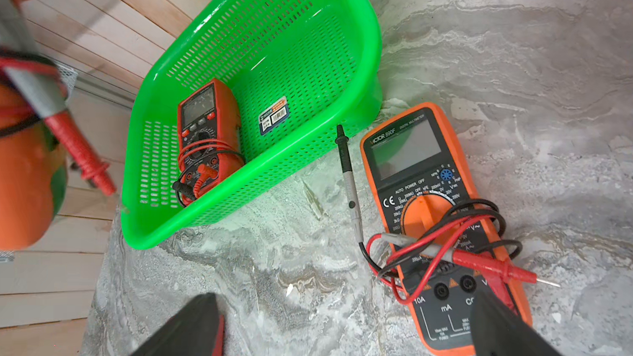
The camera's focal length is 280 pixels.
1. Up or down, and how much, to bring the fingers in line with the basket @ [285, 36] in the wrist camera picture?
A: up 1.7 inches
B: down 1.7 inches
A
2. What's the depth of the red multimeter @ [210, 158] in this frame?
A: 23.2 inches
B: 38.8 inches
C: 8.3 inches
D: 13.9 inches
D
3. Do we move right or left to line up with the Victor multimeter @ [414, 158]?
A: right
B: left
A
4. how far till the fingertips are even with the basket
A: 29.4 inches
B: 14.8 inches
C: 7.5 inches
B
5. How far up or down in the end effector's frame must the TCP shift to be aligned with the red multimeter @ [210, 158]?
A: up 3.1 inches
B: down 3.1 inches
B
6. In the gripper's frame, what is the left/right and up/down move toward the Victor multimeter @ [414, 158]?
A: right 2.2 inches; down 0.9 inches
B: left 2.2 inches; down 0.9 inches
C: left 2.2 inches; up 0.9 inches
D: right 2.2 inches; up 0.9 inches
A
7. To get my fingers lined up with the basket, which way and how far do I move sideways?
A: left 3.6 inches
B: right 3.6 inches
A
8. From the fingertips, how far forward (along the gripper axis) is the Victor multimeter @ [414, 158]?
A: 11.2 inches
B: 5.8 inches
B
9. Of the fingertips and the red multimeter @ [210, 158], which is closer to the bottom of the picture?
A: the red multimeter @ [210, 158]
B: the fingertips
B
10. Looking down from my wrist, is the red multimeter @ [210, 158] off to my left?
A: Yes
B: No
A
